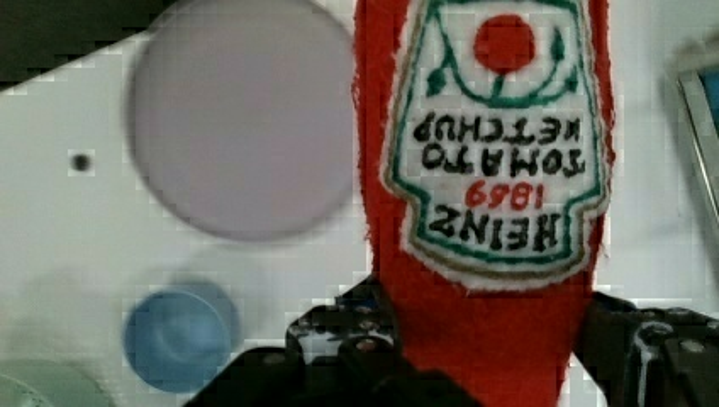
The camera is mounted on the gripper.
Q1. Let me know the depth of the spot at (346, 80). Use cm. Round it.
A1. Around 48 cm.

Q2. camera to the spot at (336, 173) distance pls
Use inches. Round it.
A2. I'd say 19 in.

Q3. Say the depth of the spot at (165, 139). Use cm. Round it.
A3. The depth is 48 cm.

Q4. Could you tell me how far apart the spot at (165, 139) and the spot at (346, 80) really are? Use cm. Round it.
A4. The distance is about 18 cm.

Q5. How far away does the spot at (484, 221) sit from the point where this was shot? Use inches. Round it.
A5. 5 in from the camera.

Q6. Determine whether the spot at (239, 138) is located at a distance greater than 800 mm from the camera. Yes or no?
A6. No.

